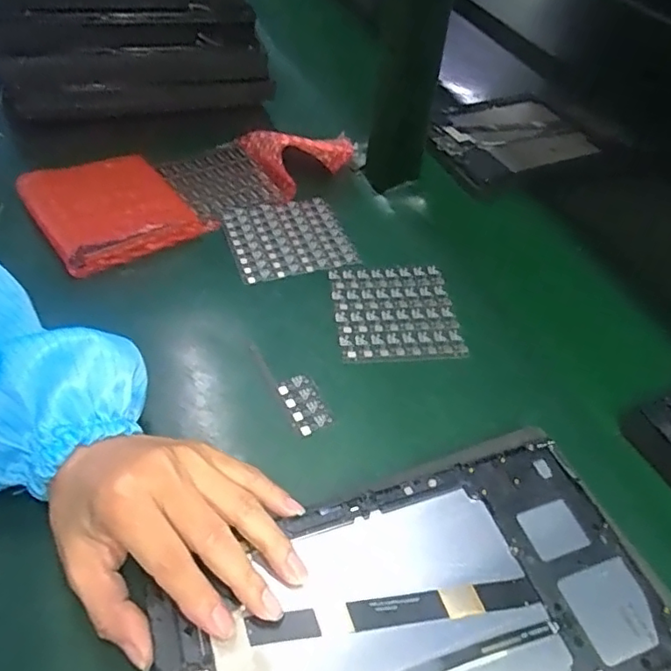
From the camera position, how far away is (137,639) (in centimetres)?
26.2

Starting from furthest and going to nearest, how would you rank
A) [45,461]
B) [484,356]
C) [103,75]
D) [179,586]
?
[103,75] → [484,356] → [45,461] → [179,586]

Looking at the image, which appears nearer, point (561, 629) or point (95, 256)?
point (561, 629)

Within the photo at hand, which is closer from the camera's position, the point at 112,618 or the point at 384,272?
the point at 112,618

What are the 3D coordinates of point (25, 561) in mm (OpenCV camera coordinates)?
(-165, 120, 309)

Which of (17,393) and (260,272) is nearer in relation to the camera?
(17,393)

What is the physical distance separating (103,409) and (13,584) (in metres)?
0.10

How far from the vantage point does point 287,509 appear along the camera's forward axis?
12.13 inches

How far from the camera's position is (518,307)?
0.47m

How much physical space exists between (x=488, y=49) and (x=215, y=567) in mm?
924

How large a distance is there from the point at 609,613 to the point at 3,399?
32.4 cm

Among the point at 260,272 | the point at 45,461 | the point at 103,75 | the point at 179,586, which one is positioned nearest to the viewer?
the point at 179,586

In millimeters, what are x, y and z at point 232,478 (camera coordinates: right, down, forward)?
(-53, 74, 301)

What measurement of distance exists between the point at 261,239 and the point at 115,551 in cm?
29.7

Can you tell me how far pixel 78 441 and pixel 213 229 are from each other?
258mm

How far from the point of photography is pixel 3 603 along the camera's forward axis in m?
0.30

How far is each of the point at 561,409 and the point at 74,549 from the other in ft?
1.02

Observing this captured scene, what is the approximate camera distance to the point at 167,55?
55.9 cm

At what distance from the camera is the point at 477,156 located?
625mm

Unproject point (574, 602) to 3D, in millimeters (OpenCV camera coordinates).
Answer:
(118, 132, 288)

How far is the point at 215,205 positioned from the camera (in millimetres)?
536

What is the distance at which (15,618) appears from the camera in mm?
293

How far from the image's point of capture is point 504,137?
67.0 centimetres
